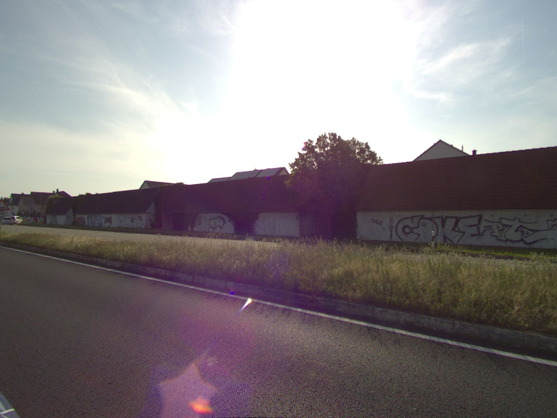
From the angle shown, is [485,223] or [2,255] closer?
[2,255]

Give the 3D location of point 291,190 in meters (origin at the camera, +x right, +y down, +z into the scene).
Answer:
(1.19, -1.69, 31.71)

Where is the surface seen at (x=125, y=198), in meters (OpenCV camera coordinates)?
(-27.27, -1.83, 60.09)

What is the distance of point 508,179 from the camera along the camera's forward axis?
24.5 metres

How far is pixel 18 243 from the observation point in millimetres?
15630

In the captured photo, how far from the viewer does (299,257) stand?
285 inches

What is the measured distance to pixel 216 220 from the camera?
41.3m

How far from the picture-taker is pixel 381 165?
31.8 metres

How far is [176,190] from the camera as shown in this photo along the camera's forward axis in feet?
166

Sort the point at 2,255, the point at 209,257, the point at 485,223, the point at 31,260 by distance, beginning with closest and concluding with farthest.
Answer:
the point at 209,257 → the point at 31,260 → the point at 2,255 → the point at 485,223

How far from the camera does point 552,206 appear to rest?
71.6 ft

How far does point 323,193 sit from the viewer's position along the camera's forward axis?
30.5m

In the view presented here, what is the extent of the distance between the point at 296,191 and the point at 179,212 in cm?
2081

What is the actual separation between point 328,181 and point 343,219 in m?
3.65

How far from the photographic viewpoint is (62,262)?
10831 mm

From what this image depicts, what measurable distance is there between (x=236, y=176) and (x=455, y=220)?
48.7 metres

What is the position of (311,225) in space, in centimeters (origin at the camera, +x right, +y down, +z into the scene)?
(332, 159, 3546)

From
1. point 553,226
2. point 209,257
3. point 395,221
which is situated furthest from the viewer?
point 395,221

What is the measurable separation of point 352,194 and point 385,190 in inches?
105

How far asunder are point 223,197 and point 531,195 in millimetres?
30115

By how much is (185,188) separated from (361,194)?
90.1 feet

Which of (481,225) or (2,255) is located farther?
(481,225)
